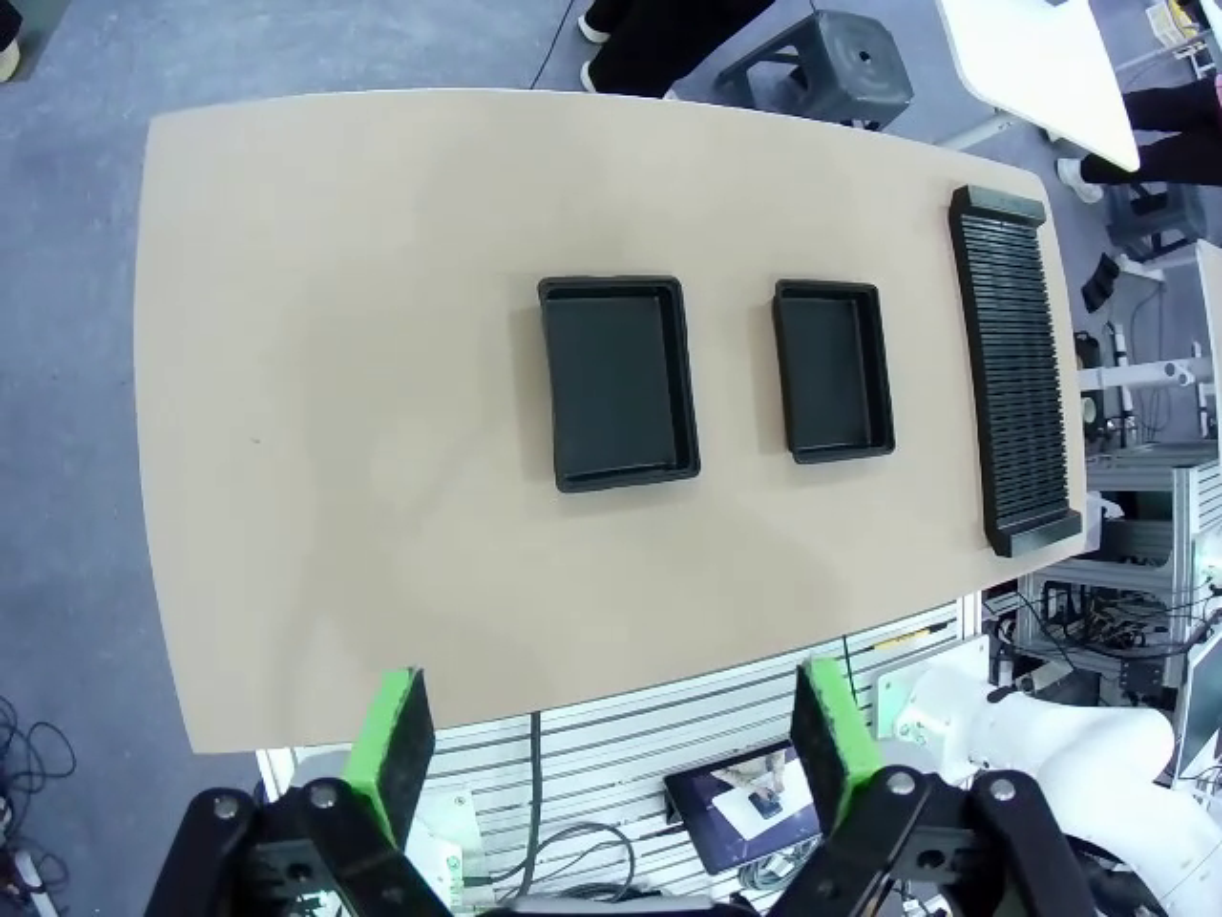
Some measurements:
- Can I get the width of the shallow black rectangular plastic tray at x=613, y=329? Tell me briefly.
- Approximately 5.1 inches.
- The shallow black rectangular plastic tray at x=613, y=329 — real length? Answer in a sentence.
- I'd guess 7.5 inches.
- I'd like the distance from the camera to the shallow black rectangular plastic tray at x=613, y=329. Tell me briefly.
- Roughly 25.1 inches from the viewpoint.
